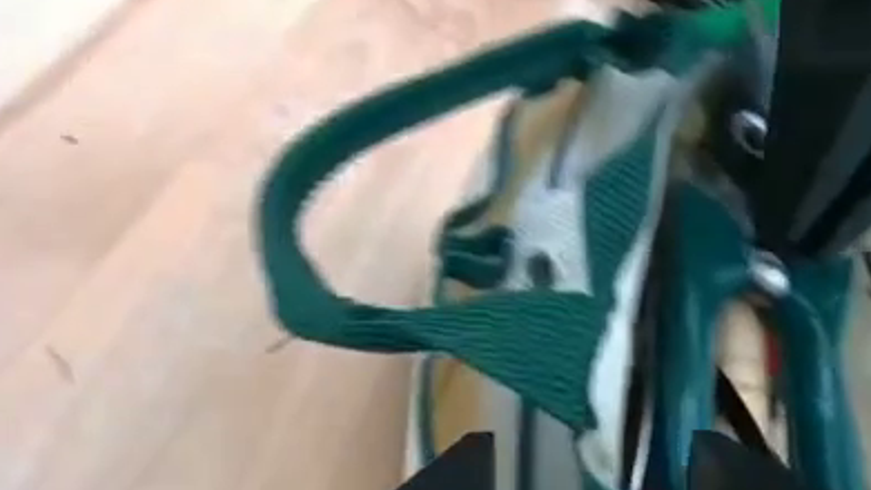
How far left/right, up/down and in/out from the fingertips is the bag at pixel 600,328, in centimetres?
right by 0.2; up by 1.7; forward by 1.1
